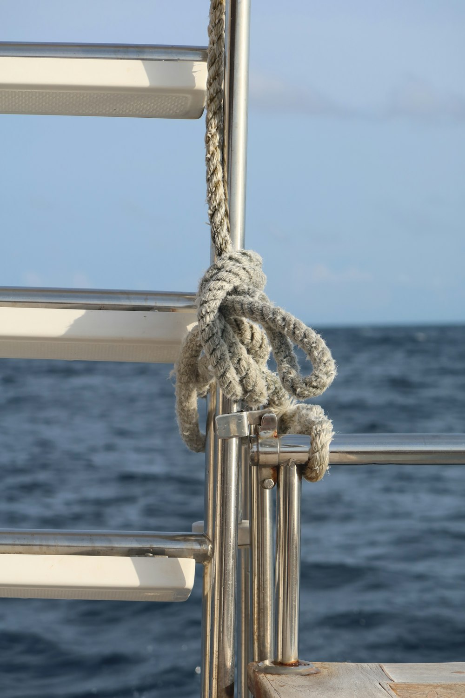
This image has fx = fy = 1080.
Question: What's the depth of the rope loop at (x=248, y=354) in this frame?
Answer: Approx. 1.23 m

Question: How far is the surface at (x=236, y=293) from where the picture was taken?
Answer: Approx. 1.22 m

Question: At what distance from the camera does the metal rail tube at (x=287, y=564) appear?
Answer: Approx. 1.15 m

